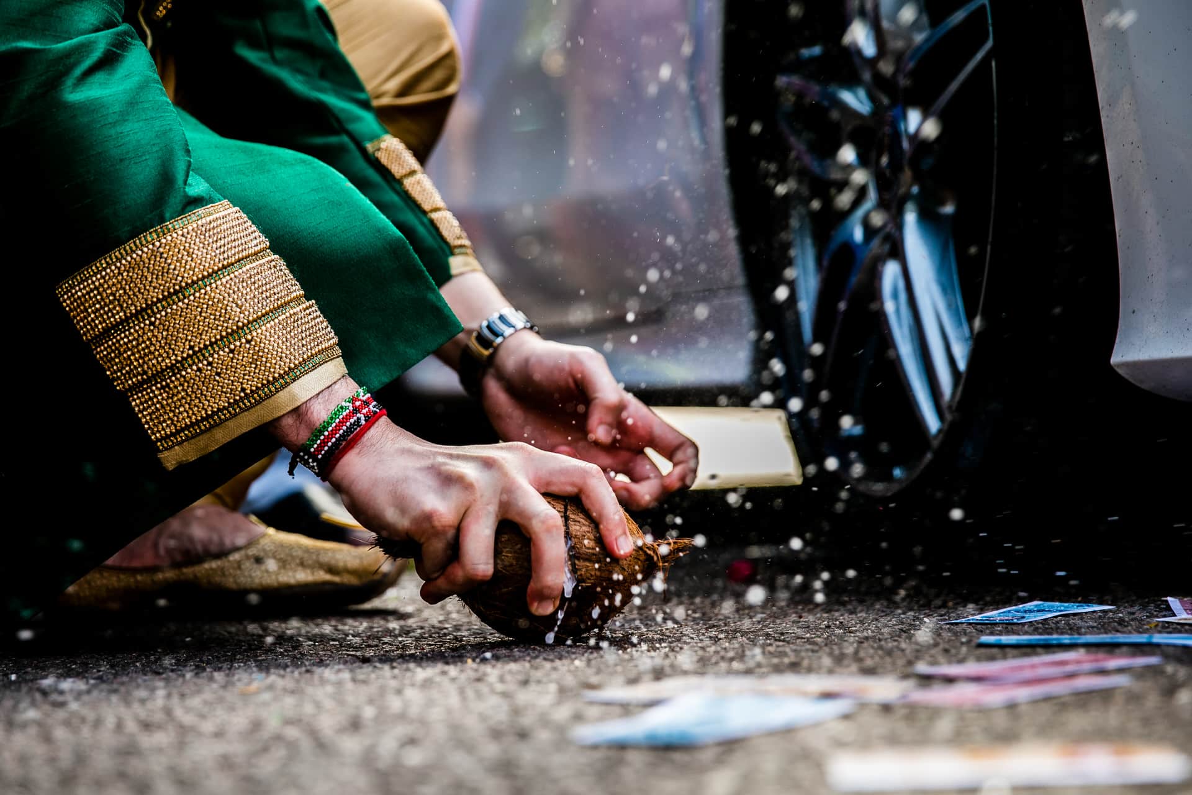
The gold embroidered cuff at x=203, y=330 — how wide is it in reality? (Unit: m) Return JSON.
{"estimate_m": 0.144}
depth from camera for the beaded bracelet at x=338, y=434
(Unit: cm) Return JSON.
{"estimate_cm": 92.7}
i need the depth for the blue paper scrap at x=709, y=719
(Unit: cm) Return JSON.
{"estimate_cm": 72.5}
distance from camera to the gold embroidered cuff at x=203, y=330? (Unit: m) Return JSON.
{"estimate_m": 0.935}
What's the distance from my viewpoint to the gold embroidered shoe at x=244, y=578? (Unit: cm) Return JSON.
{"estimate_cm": 121.0}
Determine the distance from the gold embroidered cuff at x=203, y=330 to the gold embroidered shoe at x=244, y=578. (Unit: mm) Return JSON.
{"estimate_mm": 323}
